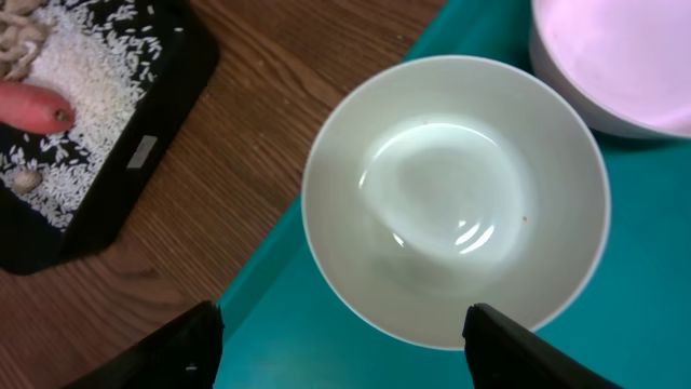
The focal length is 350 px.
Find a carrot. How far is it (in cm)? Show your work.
Location: (37, 111)
Opposite edges: (31, 131), (39, 88)
Apparent size = √((39 − 31)² + (131 − 88)²) = 44 px
Physical size ≈ 3.0 cm
Distance = focal length × physical size ÷ apparent size = 350 × 3.0 ÷ 44 = 23.9 cm
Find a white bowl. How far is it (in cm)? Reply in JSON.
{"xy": [457, 188], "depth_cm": 17.4}
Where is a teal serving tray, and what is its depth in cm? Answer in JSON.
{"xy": [300, 344], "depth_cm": 19.9}
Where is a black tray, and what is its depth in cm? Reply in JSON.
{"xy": [39, 246], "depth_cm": 23.2}
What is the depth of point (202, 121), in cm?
22.5
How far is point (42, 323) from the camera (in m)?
0.240
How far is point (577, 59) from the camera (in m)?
0.168
